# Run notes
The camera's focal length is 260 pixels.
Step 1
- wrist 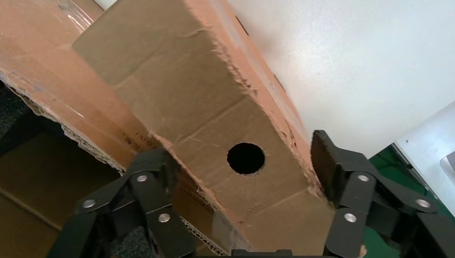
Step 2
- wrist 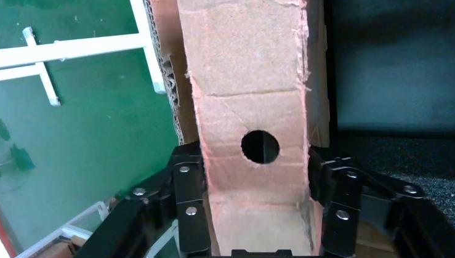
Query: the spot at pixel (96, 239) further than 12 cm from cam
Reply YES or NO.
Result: NO.
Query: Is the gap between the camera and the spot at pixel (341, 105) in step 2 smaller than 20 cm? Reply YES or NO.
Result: NO.
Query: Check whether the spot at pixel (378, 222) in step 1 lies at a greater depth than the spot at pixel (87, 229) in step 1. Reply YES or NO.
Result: YES.
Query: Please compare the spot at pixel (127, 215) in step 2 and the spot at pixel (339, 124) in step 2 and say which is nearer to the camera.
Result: Looking at the spot at pixel (127, 215) in step 2 and the spot at pixel (339, 124) in step 2, what sits nearer the lens is the spot at pixel (127, 215) in step 2.
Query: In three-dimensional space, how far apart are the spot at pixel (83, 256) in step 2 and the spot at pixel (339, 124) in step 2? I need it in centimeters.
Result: The distance of the spot at pixel (83, 256) in step 2 from the spot at pixel (339, 124) in step 2 is about 48.6 cm.
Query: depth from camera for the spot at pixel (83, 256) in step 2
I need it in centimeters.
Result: Measured from the camera, the spot at pixel (83, 256) in step 2 is 7.8 cm away.
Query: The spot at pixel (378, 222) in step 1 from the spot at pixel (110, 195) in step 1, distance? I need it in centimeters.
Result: From the spot at pixel (378, 222) in step 1 to the spot at pixel (110, 195) in step 1 it is 10.9 cm.
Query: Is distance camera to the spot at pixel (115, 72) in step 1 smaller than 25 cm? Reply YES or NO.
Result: YES.
